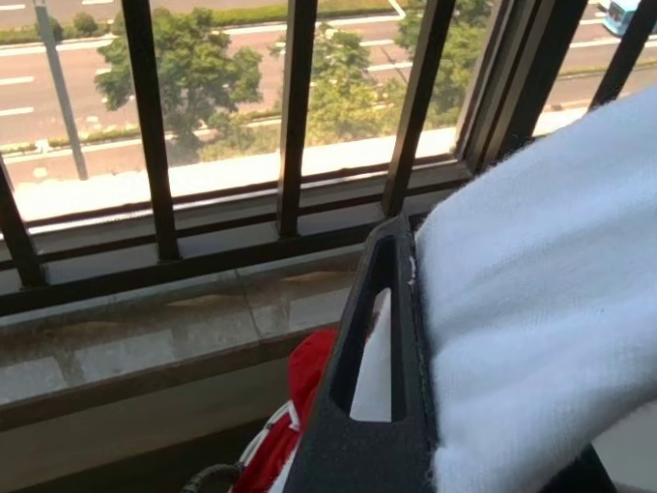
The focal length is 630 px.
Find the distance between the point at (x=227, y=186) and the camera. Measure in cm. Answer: 64.4
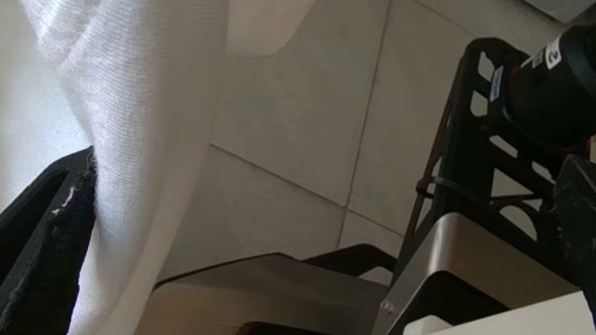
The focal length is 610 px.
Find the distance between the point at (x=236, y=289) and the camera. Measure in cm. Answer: 58.7
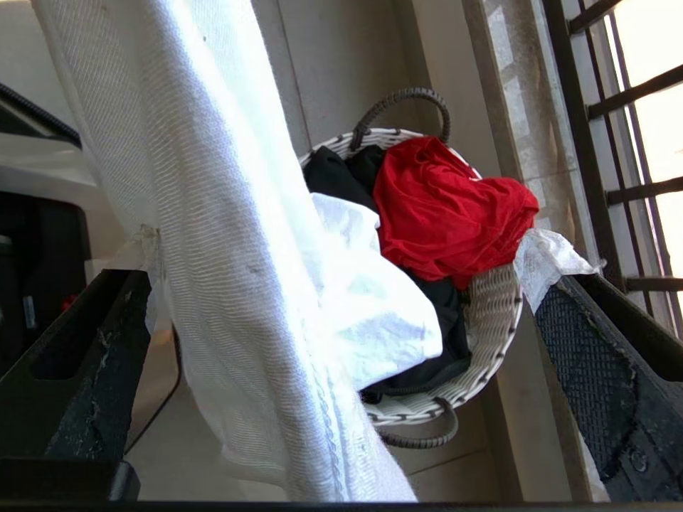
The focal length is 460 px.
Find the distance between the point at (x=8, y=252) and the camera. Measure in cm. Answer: 45.9
